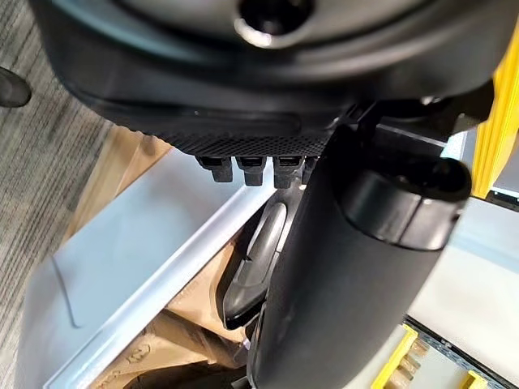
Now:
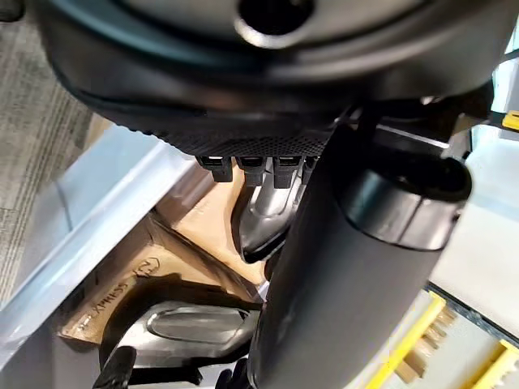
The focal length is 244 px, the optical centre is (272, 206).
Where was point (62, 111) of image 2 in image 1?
[57, 180]
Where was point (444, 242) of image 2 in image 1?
on the gripper
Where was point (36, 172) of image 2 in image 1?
[26, 235]
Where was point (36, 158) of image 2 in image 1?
[28, 222]
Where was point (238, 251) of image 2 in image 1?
[222, 320]
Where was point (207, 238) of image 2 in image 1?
[194, 311]
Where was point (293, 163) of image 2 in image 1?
on the gripper
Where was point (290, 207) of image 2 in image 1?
[269, 275]
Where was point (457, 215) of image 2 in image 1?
on the gripper
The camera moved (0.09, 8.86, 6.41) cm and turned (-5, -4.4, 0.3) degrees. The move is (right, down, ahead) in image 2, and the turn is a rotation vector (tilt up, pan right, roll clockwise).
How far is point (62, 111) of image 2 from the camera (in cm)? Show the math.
Same point in image 1: (57, 180)
Lens distortion: small
With the camera's turn undone = (57, 180) rotated by (5, 4.4, -0.3) degrees = (86, 162)
Shift in y = 162 - 111 = 51 px
Pixels from centre = 162 - 206 = -44 px
Depth = (focal length * move down - pixels from centre * move ahead) / shift = (244 * 8.86 - (-44) * 6.41) / 51 = (2161.84 - (-282.04)) / 51 = 2443.88 / 51 = 47.9 cm
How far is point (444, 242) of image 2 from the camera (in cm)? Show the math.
Same point in image 1: it moves with the camera, so can't triangulate
Estimated depth: about 5.5 cm
